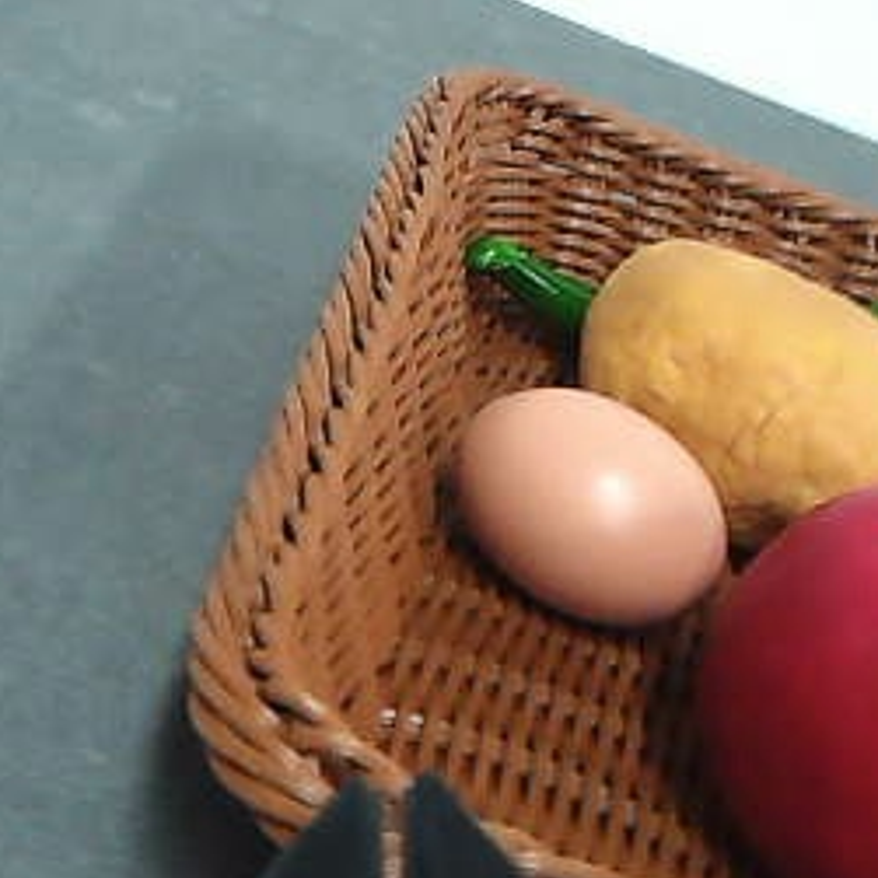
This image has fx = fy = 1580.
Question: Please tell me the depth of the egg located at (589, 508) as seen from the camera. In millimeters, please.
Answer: 312 millimeters

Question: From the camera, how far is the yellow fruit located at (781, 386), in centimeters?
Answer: 34.2 centimeters

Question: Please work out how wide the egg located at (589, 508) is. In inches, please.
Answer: 2.2 inches

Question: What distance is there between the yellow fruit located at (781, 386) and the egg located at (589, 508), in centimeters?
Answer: 6.0 centimeters

